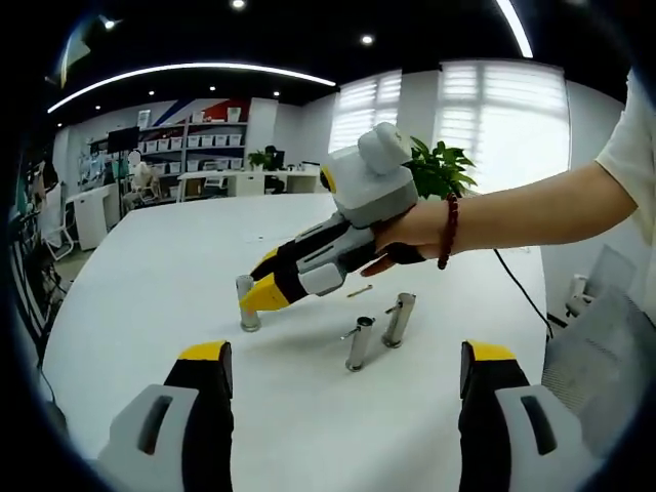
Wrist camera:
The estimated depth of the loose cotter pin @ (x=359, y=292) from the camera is 33 cm.
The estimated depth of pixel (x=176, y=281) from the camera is 27 cm.
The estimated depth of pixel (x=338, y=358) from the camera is 21 cm.
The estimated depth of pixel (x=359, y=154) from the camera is 16 cm.
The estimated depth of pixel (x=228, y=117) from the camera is 389 cm.
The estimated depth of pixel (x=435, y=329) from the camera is 26 cm.
